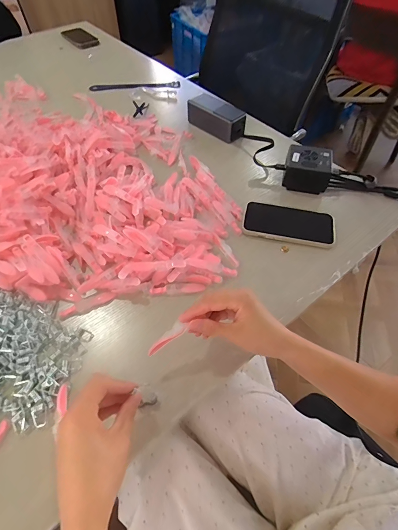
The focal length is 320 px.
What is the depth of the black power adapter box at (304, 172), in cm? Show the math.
Opposite edges: (284, 166), (331, 173)
Physical size across the line of sight ≈ 8.5 cm
Apparent size = sqrt((331 - 284)^2 + (173 - 166)^2) = 48 px
Distance = focal length * physical size / apparent size = 320 * 8.5 / 48 = 56.7 cm
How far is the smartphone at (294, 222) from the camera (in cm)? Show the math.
Opposite edges: (243, 218), (335, 233)
Physical size across the line of sight ≈ 15.1 cm
Apparent size = sqrt((335 - 243)^2 + (233 - 218)^2) = 93 px
Distance = focal length * physical size / apparent size = 320 * 15.1 / 93 = 52.0 cm
